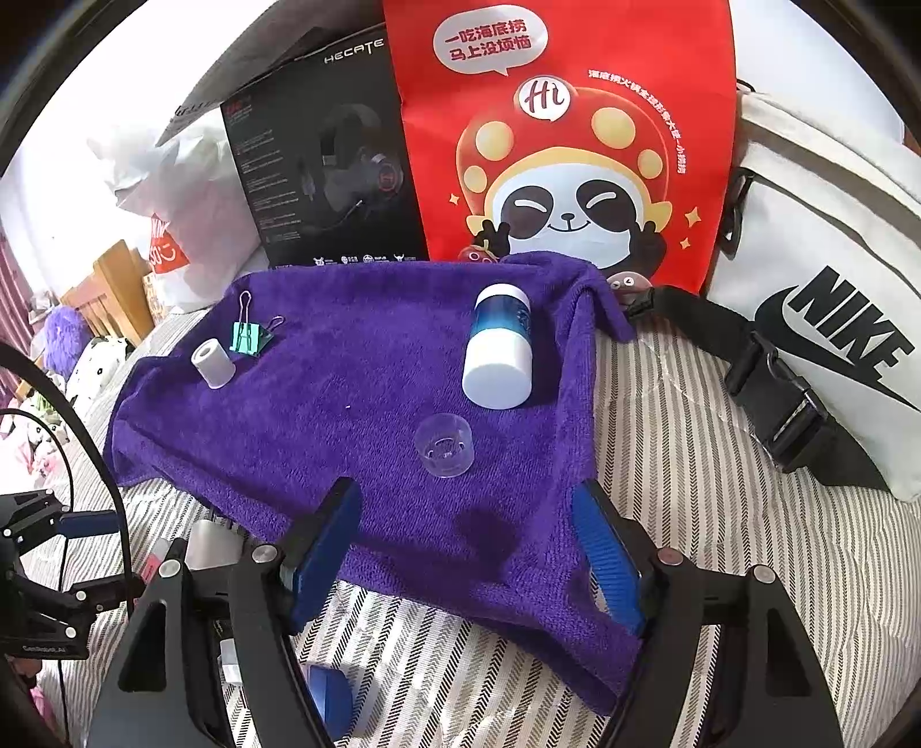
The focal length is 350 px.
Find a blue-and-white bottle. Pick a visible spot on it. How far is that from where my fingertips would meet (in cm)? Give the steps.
Where the fingertips would meet: pixel (470, 488), depth ≈ 12.9 cm
Blue-and-white bottle: pixel (499, 356), depth ≈ 17.0 cm
Forward = object depth − fingertip depth = 17.0 − 12.9 = 4.1 cm
Right of the fingertips ≈ 1.4 cm
Down from the fingertips ≈ -5.3 cm
Straight-line distance = √(forward² + right² + down²) = √(4.1² + 1.4² + (-5.3)²) = 6.8 cm
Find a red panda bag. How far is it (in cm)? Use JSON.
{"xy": [565, 144], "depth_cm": 17.8}
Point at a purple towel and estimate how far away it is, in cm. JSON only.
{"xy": [367, 427], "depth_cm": 19.3}
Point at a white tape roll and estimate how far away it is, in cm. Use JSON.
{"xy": [213, 363], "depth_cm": 22.6}
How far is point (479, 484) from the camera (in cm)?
16.2
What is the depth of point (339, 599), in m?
0.13
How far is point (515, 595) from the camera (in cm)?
9.7
